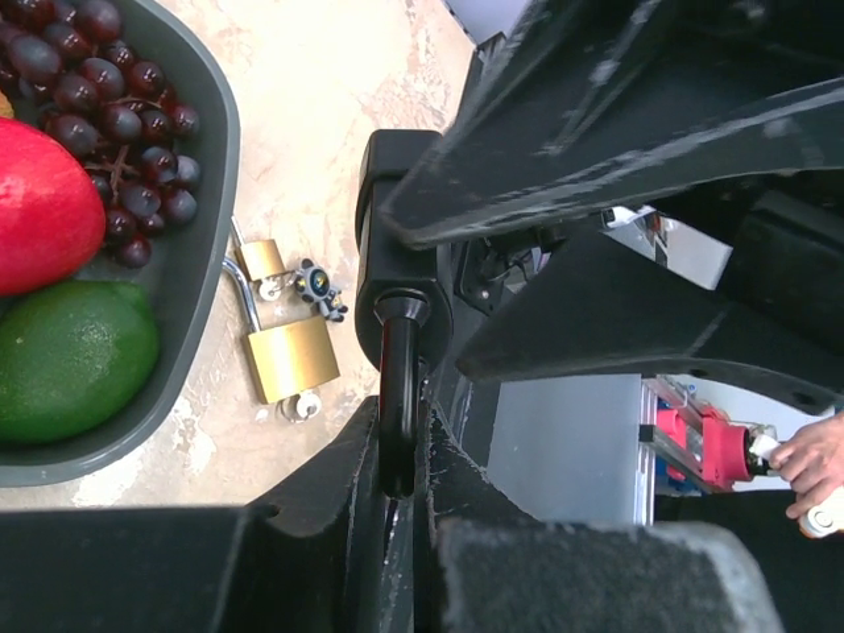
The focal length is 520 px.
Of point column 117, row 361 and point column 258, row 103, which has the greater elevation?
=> Point column 117, row 361.
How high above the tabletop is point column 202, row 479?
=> Roughly 0.0 cm.
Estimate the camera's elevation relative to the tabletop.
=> Roughly 33.6 cm.
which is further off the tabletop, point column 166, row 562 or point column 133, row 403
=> Point column 166, row 562.
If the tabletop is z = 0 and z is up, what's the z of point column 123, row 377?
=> Roughly 6.3 cm.
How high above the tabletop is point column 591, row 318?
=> Roughly 26.2 cm.
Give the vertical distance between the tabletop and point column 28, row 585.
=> Roughly 29.2 cm.
